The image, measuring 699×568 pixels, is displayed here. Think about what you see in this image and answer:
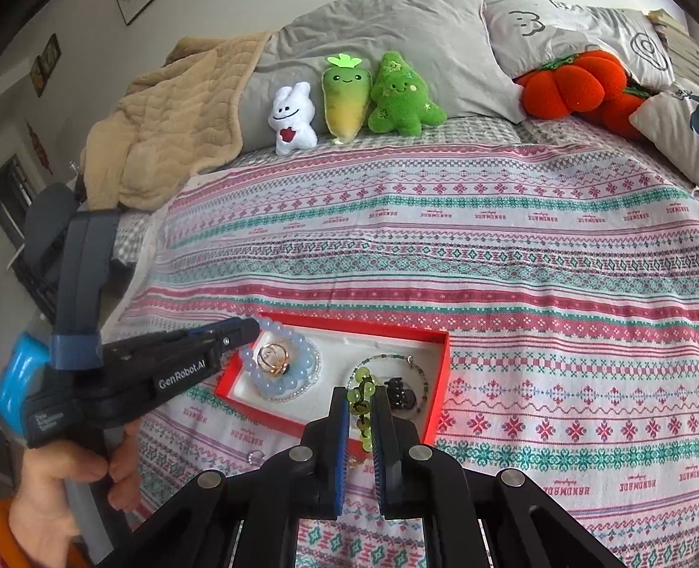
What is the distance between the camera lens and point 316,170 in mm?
498

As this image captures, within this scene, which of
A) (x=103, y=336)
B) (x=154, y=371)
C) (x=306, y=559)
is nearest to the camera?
(x=154, y=371)

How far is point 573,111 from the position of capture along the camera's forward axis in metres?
0.478

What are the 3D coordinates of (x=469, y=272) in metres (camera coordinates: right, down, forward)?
(0.124, -0.014, 0.293)

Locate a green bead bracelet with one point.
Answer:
(362, 405)

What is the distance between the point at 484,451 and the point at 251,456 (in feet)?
0.671

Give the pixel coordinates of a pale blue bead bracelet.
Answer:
(282,385)

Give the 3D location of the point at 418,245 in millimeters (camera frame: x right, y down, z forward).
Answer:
(81, -46, 348)

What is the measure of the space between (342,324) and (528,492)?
20.3cm

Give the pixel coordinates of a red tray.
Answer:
(437, 366)

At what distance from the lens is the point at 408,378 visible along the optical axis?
0.691ft

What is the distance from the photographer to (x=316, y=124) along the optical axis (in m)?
0.653

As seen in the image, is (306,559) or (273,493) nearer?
(273,493)

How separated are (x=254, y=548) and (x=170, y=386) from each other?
98 millimetres

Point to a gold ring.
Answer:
(273, 357)

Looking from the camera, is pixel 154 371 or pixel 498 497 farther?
pixel 154 371

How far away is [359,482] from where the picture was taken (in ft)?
0.637

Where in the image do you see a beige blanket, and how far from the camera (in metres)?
(166, 124), 0.766 metres

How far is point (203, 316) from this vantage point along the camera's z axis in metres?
0.364

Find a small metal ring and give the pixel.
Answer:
(257, 456)

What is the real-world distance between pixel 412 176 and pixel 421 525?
0.424 meters

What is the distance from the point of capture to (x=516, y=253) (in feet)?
0.994

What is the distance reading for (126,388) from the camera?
0.097m
